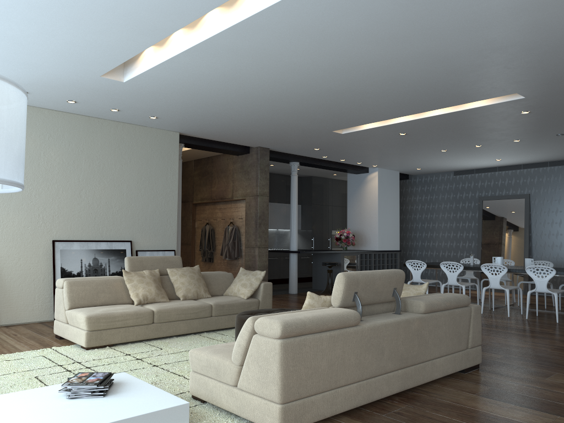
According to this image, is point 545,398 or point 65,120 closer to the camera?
point 545,398

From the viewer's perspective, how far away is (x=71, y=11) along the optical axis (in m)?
3.93

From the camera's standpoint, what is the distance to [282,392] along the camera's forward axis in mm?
2859

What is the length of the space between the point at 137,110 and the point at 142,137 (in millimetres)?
993

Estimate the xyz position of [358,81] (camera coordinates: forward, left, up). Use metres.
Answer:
(5.58, -0.87, 1.49)

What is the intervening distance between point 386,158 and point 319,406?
8.36 m

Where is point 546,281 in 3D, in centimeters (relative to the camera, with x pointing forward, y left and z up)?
(733, -396, -105)

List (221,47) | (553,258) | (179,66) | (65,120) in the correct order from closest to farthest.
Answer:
(221,47)
(179,66)
(65,120)
(553,258)

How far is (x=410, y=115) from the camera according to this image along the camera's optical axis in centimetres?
738

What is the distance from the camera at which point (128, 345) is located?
17.4 ft

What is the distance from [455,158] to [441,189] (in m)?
2.30

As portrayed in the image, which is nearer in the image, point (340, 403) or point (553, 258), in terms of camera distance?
point (340, 403)

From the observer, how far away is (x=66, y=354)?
484 centimetres

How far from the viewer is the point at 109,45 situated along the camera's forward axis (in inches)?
183

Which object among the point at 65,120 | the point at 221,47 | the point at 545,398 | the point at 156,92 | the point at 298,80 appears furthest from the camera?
the point at 65,120

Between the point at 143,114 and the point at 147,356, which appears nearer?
the point at 147,356

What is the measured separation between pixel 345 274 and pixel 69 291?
347cm

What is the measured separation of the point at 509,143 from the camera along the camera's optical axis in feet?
29.6

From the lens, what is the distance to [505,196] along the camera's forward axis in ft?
38.1

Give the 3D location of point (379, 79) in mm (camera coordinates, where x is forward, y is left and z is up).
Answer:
(5502, -1095, 1492)

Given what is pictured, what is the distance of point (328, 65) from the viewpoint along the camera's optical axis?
5.08 meters

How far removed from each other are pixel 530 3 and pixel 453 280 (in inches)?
218

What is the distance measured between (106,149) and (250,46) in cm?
379
